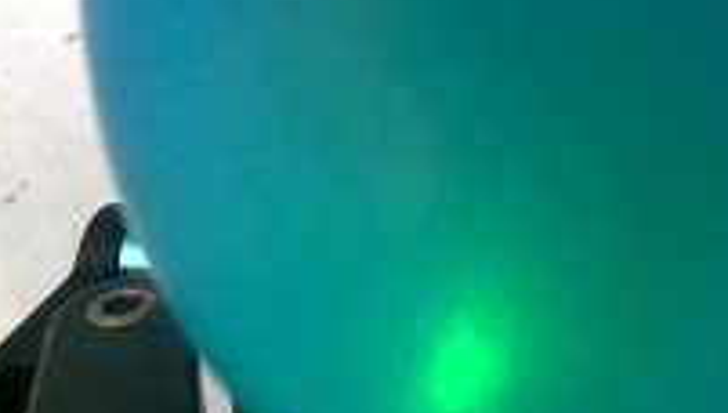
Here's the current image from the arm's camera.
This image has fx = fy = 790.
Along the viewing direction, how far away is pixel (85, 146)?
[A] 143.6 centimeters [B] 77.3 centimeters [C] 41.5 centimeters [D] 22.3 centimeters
[D] 22.3 centimeters
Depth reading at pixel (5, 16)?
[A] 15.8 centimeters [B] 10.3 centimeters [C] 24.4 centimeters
[C] 24.4 centimeters
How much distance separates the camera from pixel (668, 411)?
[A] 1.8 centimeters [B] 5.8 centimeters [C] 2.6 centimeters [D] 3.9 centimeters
[B] 5.8 centimeters
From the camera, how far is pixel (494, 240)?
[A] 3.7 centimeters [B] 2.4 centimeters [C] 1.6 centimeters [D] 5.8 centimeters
[D] 5.8 centimeters
